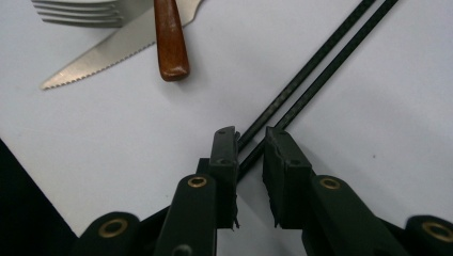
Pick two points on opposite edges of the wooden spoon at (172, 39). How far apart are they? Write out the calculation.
Physical size ≈ 1.4 cm
Endpoints: (157, 41), (182, 38)
Size in the image = √((182 − 157)² + (41 − 38)²) = 25 px
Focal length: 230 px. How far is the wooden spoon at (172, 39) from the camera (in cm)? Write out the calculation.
Depth = focal length × physical size / size in the image = 230 × 1.4 / 25 = 12.9 cm
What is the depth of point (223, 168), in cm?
7.0
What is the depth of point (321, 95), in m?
0.122
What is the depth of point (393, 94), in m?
0.119
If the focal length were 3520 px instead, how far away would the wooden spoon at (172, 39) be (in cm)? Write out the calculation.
Depth = focal length × physical size / size in the image = 3520 × 1.4 / 25 = 197.1 cm
